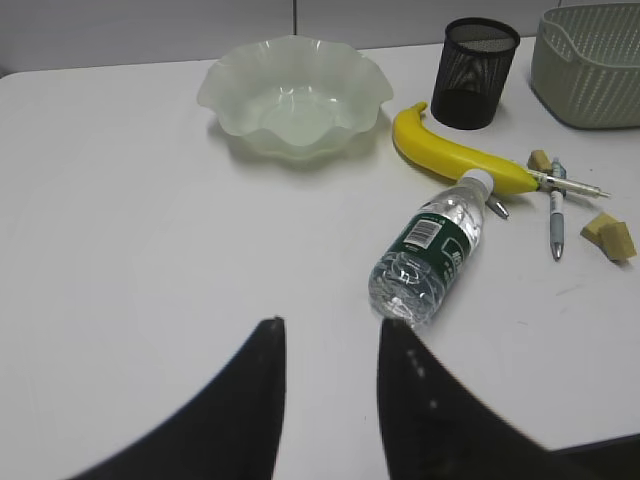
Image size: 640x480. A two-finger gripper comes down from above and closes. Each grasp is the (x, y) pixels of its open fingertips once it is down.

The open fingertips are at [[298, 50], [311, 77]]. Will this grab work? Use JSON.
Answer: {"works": true}

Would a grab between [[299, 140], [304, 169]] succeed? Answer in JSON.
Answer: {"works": true}

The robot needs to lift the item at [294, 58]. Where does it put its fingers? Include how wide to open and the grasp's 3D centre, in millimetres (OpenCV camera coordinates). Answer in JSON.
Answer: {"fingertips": [[185, 116], [252, 111]], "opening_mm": 77, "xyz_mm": [-116, -124, 567]}

